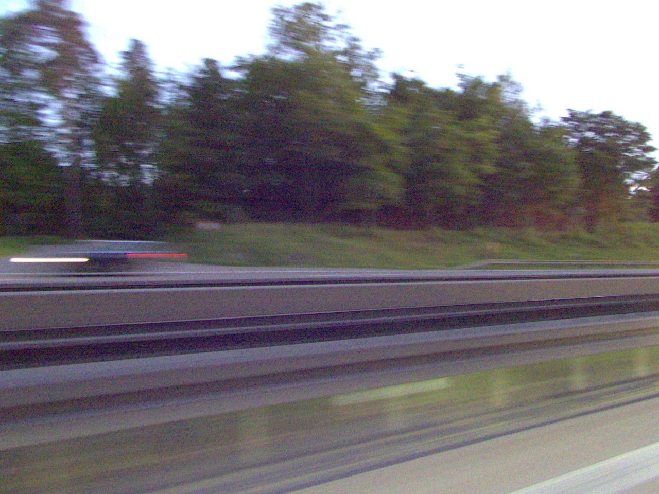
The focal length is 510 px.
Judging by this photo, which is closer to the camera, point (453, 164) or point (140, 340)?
point (140, 340)

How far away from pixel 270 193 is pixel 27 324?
136ft

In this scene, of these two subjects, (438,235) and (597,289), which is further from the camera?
(438,235)

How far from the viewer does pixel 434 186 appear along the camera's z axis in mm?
52909

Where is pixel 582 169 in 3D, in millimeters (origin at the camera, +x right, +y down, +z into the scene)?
(30647, -9132, 63551)

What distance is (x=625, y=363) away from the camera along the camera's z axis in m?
6.86

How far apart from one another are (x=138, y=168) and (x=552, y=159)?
4720 centimetres

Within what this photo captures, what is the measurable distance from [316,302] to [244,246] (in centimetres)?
3086

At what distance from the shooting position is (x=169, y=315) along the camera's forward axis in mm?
3072

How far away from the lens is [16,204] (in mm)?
55686

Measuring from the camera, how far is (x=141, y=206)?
62545 millimetres

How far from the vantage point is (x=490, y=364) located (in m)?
4.30

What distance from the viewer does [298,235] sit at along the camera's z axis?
37.4 m

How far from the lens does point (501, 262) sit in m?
44.1

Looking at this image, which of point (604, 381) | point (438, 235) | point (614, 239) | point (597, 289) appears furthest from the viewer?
point (614, 239)

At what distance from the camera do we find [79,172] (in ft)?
221

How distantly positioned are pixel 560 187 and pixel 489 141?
9.44 meters

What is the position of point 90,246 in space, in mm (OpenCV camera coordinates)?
(-21536, -61, 44404)

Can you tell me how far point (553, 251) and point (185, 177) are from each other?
113 ft

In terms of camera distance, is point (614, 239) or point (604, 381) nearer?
point (604, 381)

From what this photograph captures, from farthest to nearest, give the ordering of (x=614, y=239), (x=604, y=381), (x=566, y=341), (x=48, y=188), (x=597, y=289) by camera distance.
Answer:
(x=614, y=239) > (x=48, y=188) > (x=604, y=381) > (x=597, y=289) > (x=566, y=341)

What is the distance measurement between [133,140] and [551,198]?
50265 millimetres

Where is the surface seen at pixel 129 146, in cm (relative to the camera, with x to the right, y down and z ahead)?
(-2625, -1258, 6497)
